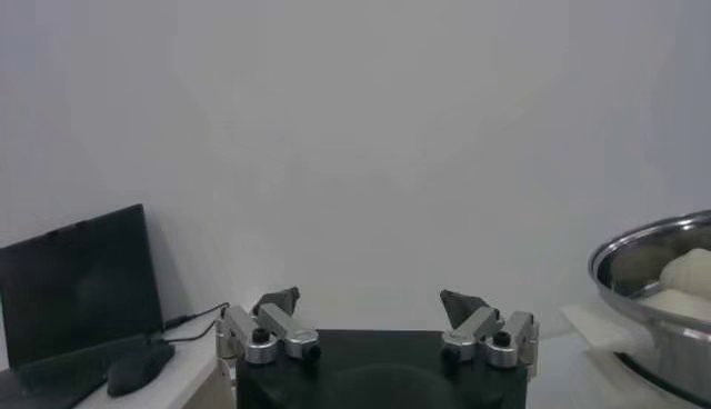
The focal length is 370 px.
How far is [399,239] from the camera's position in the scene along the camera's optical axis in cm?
67.6

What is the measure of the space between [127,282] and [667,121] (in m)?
1.010

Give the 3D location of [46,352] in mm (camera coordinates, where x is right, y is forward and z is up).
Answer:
(-643, 747, -303)

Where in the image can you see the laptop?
(77,278)

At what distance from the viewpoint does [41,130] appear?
0.756m

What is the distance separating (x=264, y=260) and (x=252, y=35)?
1.393ft

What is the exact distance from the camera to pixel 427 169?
652 millimetres

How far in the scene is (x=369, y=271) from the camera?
693 mm

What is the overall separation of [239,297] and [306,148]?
1.093 feet

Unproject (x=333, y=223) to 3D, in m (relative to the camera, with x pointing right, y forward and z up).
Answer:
(-0.044, 0.692, -0.034)

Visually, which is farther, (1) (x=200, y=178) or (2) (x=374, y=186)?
(1) (x=200, y=178)

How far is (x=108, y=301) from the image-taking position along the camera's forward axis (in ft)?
2.381

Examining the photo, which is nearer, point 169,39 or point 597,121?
point 597,121

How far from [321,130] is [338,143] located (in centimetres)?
3.9

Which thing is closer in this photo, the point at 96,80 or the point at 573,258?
the point at 573,258

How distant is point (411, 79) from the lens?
0.635 meters

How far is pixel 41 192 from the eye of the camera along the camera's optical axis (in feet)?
2.557

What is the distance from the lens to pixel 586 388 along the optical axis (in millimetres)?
516
